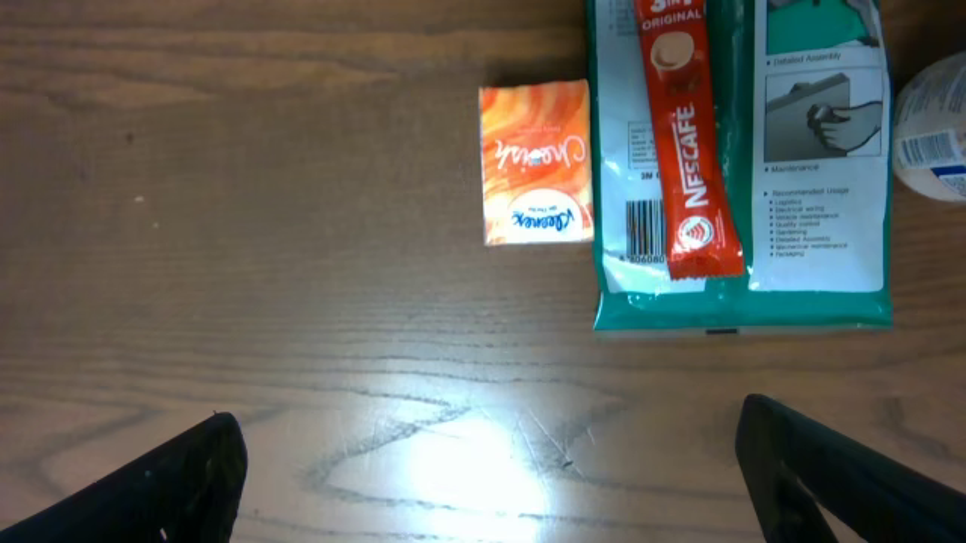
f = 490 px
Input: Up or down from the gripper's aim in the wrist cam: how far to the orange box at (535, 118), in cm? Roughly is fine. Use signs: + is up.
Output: +4
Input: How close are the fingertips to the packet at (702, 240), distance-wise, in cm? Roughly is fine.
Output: 17
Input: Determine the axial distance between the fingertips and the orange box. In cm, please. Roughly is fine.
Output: 16
